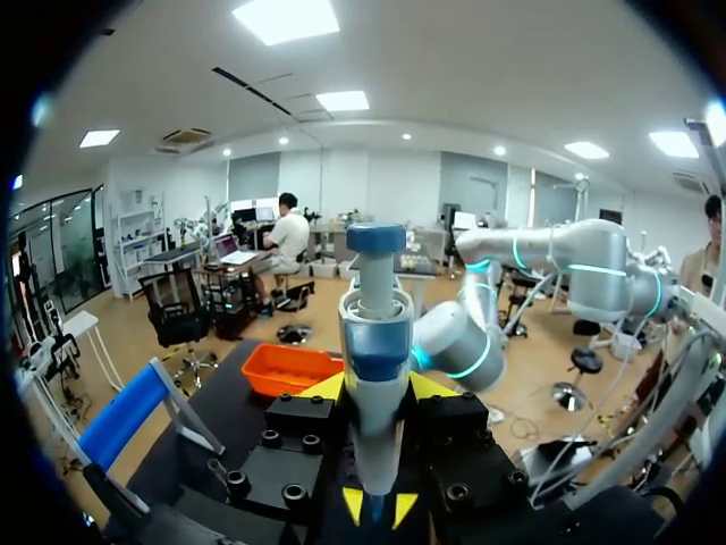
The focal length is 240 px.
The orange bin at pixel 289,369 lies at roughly 71 centimetres from the camera.
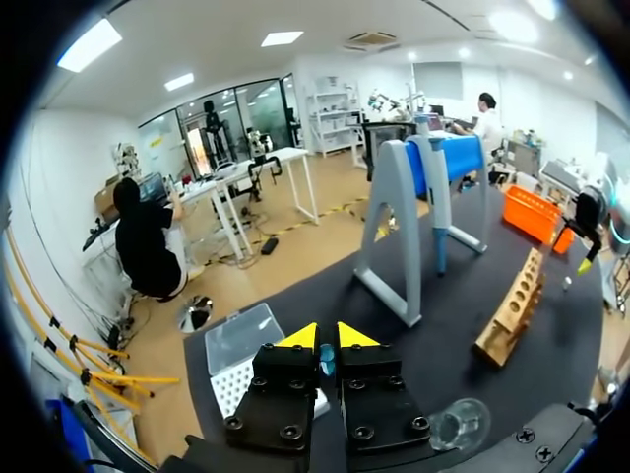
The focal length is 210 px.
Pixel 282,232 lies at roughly 208 centimetres from the camera.
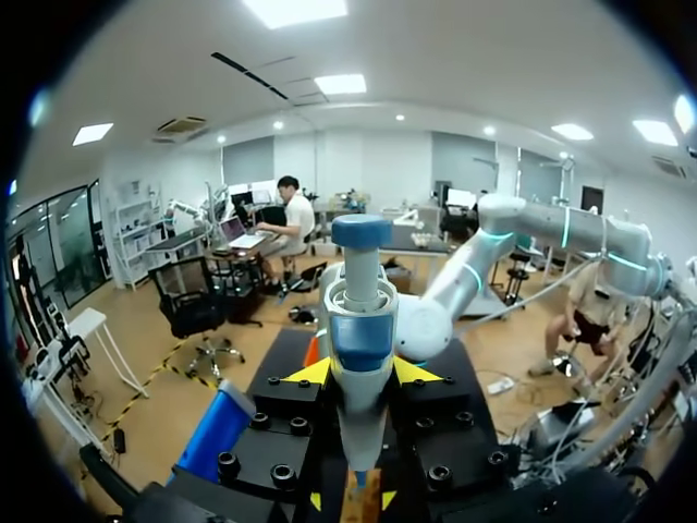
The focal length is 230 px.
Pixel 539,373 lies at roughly 136 centimetres from the camera.
